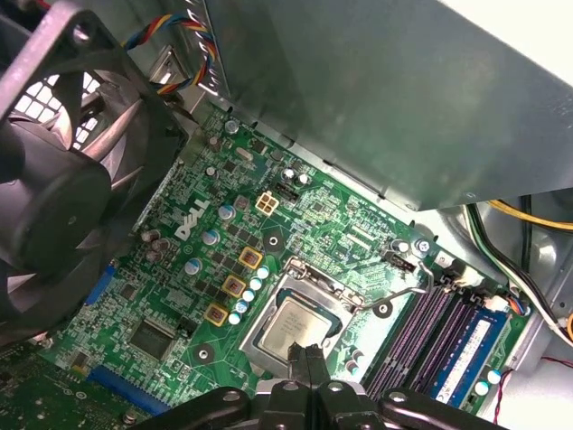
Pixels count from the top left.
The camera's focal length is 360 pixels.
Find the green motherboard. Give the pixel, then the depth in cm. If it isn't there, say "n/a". <295, 216>, 20.9 cm
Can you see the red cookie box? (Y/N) N
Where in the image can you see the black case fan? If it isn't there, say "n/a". <60, 179>
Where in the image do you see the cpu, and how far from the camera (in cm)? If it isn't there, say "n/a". <287, 330>, 19.9 cm
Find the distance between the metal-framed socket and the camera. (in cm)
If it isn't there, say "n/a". 20.2 cm
